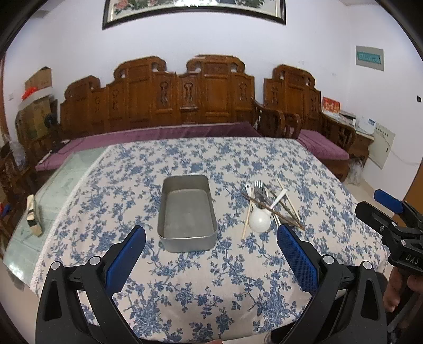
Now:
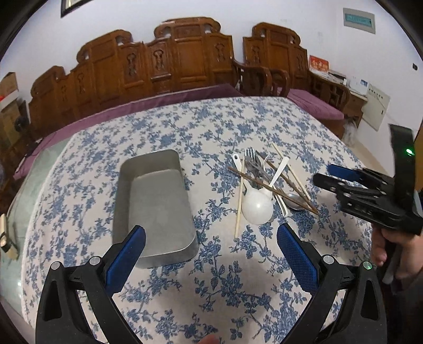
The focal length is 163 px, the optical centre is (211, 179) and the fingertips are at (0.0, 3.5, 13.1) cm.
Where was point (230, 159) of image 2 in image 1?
[243, 187]
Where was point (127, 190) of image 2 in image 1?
[165, 200]
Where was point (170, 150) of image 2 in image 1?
[202, 175]
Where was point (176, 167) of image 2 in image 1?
[204, 188]
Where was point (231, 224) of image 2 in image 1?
[240, 230]
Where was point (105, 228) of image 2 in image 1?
[144, 223]
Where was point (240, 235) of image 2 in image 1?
[245, 238]
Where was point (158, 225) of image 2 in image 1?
[186, 226]
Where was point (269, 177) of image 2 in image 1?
[270, 202]
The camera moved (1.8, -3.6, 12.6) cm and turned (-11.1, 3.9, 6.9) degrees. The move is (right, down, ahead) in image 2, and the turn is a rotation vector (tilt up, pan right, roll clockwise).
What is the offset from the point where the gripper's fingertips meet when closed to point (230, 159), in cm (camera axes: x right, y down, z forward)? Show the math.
In image 1: (243, 187)
Lens distortion: small
With the camera's turn undone = (243, 187) rotated by (11.1, -3.9, -6.9) degrees = (231, 152)
Parallax in y = 152 − 159 = -7 px, too small to triangulate
Depth ≈ 37.8 cm
Right of the camera ≈ 4.5 cm
Down from the camera ≈ -4.9 cm
From the fingertips = (right, down, depth) − fingertips = (4.5, -4.9, 37.8) − (0.0, 3.5, 13.1) = (4.5, -8.4, 24.7) cm
Would the fingertips close on that exact spot? no
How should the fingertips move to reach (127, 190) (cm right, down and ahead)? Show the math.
In image 1: (165, 200)
Lens distortion: too large to triangulate
Depth ≈ 29.7 cm
Right of the camera ≈ -17.0 cm
Down from the camera ≈ 2.2 cm
From the fingertips = (right, down, depth) − fingertips = (-17.0, 2.2, 29.7) − (0.0, 3.5, 13.1) = (-17.0, -1.3, 16.6) cm
Would the fingertips close on that exact spot? no
